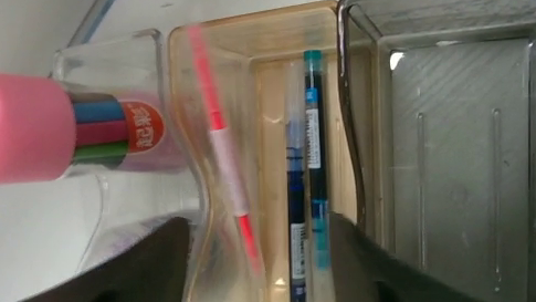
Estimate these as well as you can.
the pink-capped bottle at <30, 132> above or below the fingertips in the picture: above
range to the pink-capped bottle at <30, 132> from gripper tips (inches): 3.4
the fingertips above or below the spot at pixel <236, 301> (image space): above
